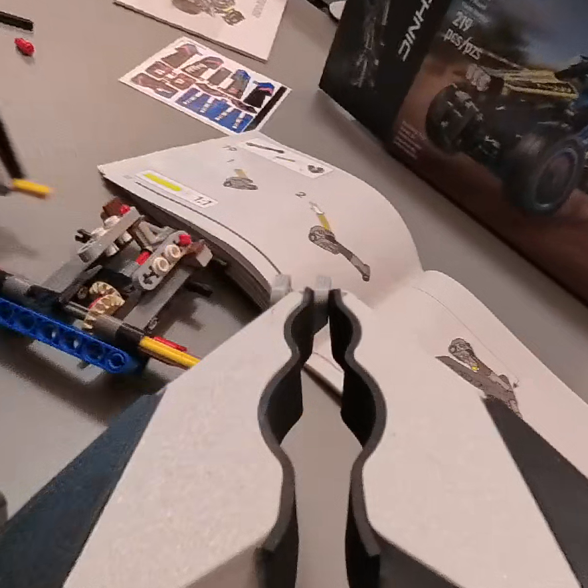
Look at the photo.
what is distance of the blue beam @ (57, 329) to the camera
17.0 centimetres
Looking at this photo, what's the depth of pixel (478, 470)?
7.6 centimetres
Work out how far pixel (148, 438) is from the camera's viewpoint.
8.5 centimetres
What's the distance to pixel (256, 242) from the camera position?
22.0 centimetres
